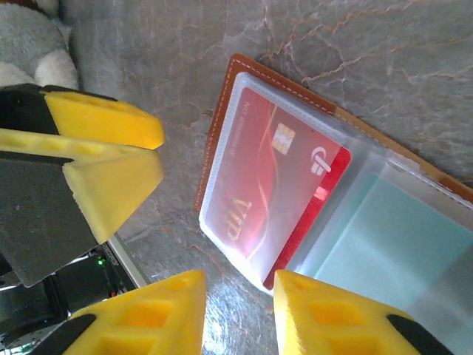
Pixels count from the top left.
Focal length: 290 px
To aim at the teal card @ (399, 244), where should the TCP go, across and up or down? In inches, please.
2.0 to the right, 0.4 up

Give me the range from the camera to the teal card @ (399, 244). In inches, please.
3.7

